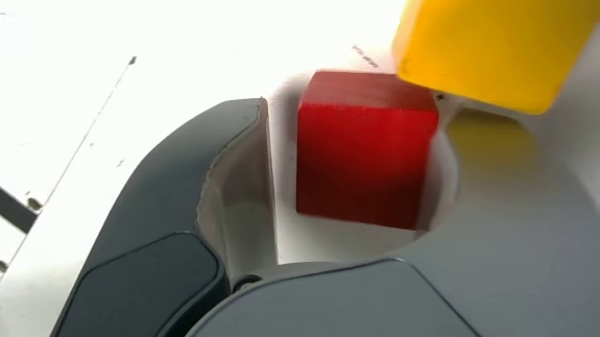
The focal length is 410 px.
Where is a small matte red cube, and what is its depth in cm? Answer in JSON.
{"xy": [366, 124], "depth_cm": 11.4}
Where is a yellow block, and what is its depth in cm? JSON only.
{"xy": [501, 15], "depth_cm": 10.1}
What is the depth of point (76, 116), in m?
0.193
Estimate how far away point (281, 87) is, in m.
0.162
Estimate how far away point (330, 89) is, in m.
0.130
